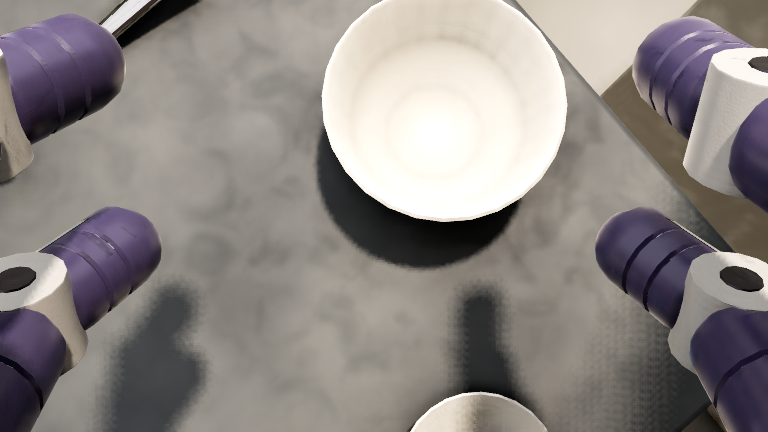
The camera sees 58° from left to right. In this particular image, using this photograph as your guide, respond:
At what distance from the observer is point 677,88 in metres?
0.164

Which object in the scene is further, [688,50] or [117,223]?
[117,223]

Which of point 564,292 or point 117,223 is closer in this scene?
point 117,223

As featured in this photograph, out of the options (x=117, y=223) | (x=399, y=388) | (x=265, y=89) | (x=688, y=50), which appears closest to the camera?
(x=688, y=50)

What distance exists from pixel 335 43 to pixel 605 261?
22.9cm

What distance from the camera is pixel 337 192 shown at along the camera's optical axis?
37.4 cm

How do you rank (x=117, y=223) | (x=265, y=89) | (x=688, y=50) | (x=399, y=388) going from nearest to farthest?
(x=688, y=50) < (x=117, y=223) < (x=399, y=388) < (x=265, y=89)

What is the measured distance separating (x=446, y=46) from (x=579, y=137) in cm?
9.0

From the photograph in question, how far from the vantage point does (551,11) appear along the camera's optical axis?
1.170 m

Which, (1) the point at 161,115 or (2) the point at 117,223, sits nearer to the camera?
(2) the point at 117,223

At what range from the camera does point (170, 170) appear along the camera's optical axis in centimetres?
37.4

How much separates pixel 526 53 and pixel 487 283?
0.395 feet

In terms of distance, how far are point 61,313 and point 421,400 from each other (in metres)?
0.218

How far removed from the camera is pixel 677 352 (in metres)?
0.191

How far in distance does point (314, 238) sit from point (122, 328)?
0.361 feet

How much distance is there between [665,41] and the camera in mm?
174

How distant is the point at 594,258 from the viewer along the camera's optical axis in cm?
37.2

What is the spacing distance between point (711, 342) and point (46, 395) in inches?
6.42

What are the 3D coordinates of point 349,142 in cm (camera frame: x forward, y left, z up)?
(34.6, 1.7, 3.7)

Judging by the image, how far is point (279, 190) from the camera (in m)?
0.373

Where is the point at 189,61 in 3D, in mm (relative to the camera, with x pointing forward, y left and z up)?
(383, 108, 86)

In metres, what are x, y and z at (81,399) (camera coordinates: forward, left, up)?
(0.354, 0.155, -0.094)

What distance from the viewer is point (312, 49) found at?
0.386 meters
